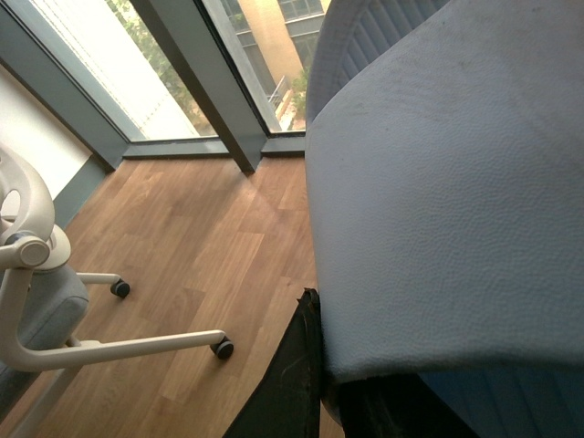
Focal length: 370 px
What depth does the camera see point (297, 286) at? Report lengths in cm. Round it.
Estimated at 92 centimeters.
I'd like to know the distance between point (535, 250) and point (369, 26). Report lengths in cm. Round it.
About 10 centimeters apart.
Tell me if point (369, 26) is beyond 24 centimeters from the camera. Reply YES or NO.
NO.
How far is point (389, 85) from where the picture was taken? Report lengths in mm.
Somewhere near 82 millimeters.
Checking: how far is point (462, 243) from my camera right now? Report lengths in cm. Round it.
Its depth is about 6 centimeters.
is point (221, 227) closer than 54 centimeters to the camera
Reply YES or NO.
NO.
